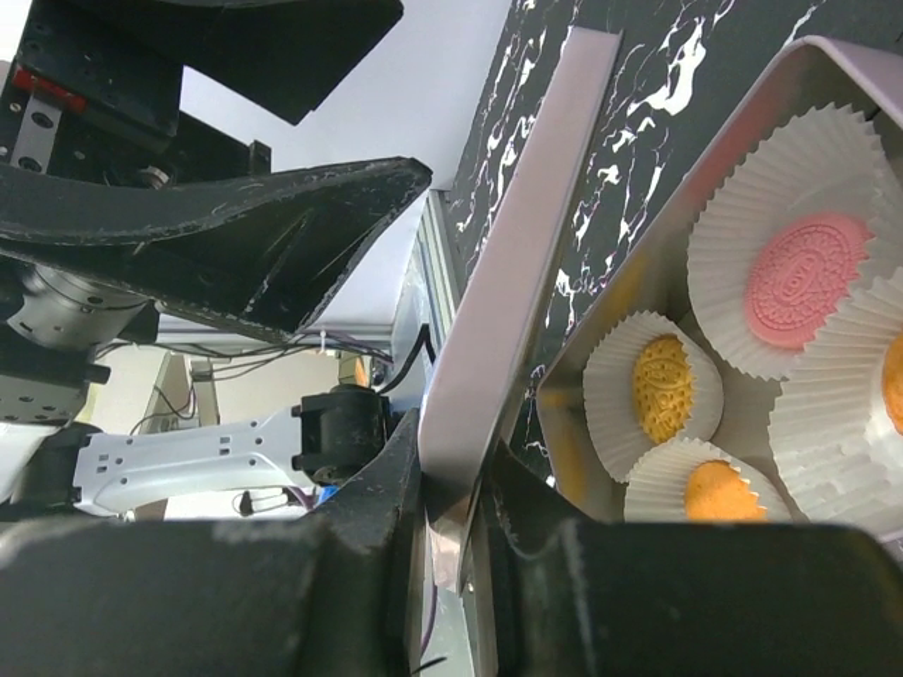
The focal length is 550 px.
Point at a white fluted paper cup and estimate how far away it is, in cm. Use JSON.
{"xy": [615, 430], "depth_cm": 26.4}
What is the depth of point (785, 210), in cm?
18.0
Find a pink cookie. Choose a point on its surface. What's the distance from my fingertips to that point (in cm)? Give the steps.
Where the fingertips would meet: pixel (450, 416), depth ≈ 14.9 cm
Pink cookie: pixel (804, 271), depth ≈ 17.3 cm
Forward = object depth − fingertip depth = 17.3 − 14.9 = 2.4 cm
Right of the fingertips ≈ 11.2 cm
Down from the fingertips ≈ -4.2 cm
Straight-line distance = √(forward² + right² + down²) = √(2.4² + 11.2² + (-4.2)²) = 12.2 cm
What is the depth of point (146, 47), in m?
0.22
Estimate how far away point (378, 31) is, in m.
0.22
